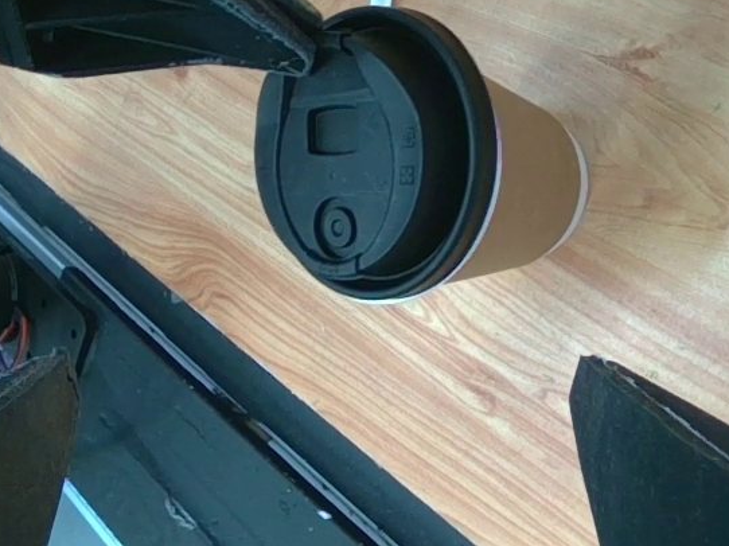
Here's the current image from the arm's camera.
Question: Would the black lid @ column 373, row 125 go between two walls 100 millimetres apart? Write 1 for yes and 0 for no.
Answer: 1

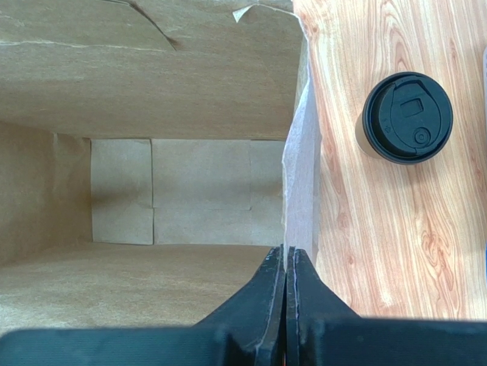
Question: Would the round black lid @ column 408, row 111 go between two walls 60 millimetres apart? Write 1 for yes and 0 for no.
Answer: 0

